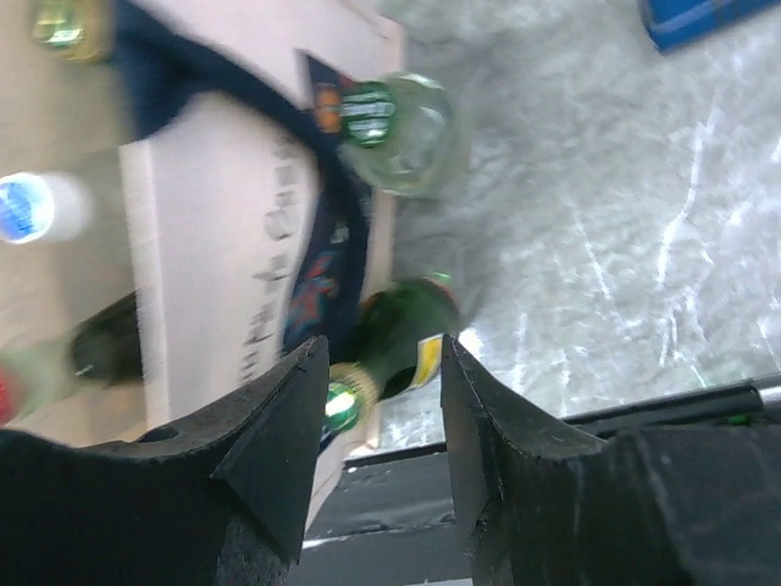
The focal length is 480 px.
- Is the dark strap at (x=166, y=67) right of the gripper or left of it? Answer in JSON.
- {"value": "left"}
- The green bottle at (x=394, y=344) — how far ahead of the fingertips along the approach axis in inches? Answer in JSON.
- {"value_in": 2.4}
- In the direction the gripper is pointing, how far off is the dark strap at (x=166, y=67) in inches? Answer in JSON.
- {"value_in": 1.6}
